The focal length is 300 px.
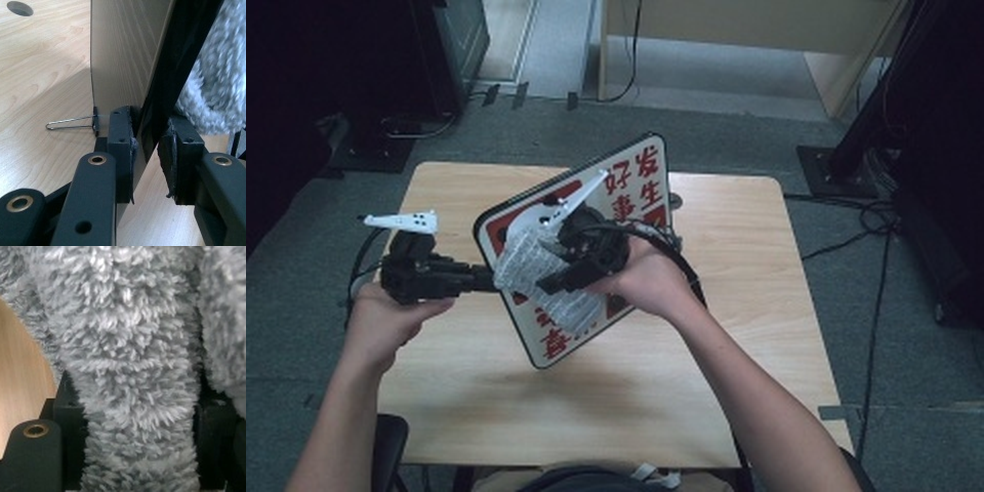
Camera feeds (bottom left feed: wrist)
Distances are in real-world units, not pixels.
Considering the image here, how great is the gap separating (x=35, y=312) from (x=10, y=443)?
0.040 meters

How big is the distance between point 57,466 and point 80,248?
0.047 metres

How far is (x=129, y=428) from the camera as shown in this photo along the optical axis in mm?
74

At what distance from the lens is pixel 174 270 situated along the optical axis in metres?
0.069

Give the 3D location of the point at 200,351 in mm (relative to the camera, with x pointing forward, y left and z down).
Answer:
(77, -19, -4)

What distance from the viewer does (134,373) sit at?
0.238 feet

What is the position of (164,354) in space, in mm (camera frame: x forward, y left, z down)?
(72, -10, -3)

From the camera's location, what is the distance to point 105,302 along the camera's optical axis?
68 millimetres

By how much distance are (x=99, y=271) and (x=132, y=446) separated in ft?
0.137

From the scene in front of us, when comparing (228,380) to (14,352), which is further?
(14,352)

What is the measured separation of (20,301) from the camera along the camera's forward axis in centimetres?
8.6

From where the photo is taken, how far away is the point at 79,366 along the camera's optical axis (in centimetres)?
7.5

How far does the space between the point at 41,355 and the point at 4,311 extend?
79 mm

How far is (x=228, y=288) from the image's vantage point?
63 mm

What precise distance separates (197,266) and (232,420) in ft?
0.126

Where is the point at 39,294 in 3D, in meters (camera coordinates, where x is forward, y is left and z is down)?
(0.077, 0.021, -0.019)

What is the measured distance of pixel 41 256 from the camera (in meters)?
0.068

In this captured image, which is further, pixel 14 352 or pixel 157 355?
pixel 14 352

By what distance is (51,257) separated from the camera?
6.7 centimetres
